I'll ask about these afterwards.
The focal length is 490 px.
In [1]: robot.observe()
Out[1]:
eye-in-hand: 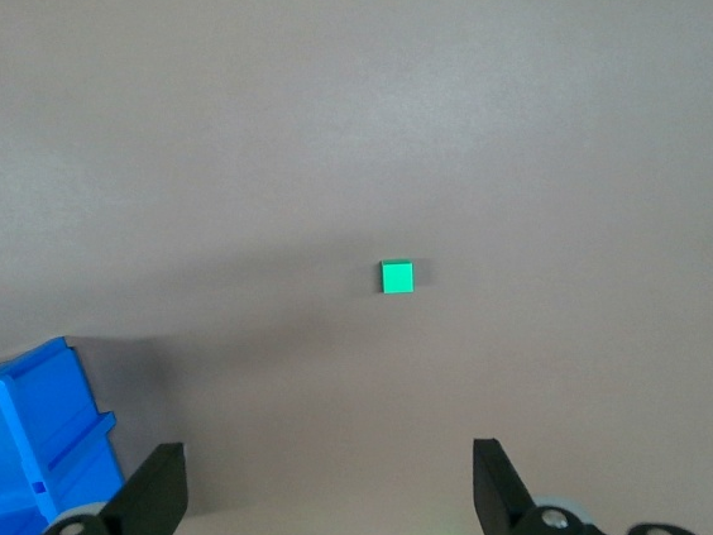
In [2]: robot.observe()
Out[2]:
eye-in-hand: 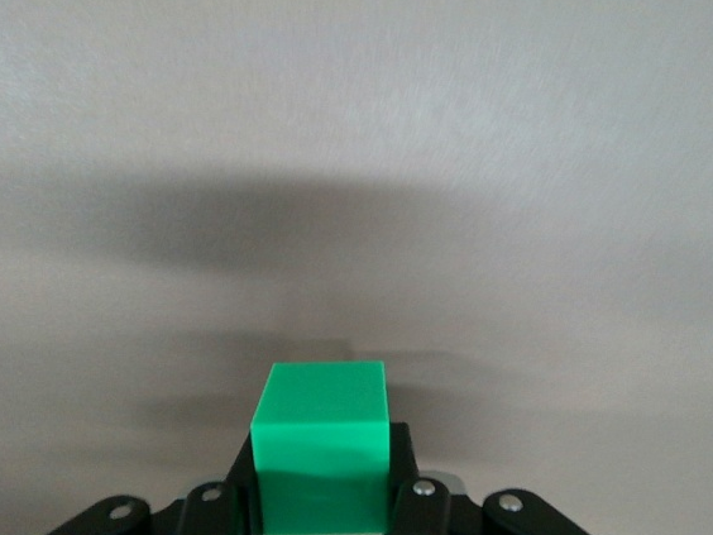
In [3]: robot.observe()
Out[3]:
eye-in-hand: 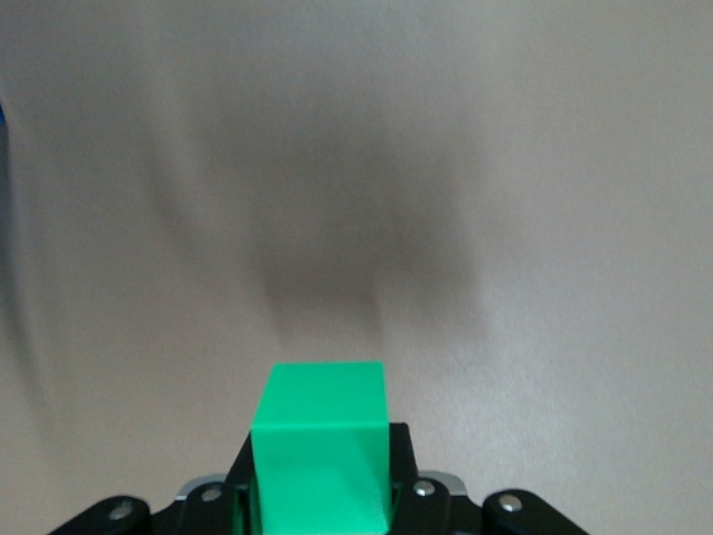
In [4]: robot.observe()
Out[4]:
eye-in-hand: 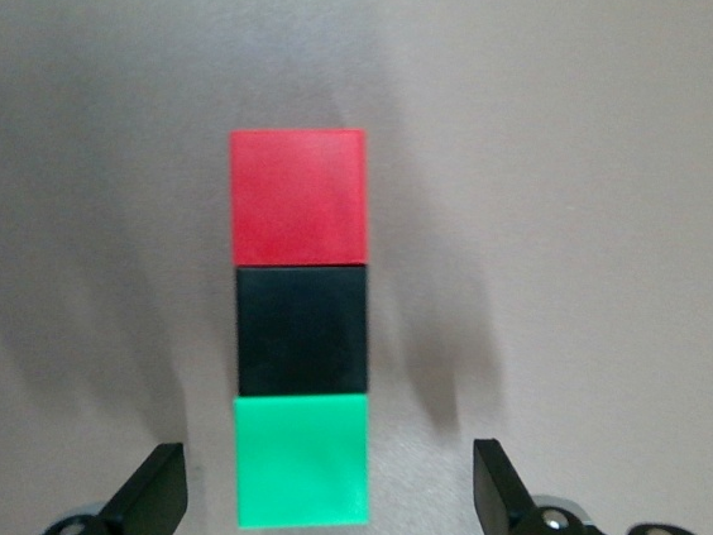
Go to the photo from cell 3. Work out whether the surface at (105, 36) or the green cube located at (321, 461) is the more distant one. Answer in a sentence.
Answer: The surface at (105, 36), it's more distant.
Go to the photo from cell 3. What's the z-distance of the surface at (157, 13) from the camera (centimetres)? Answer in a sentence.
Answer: I'd estimate 23.5 centimeters.
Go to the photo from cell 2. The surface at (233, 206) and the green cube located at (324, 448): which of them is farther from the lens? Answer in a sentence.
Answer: The surface at (233, 206), it's more distant.
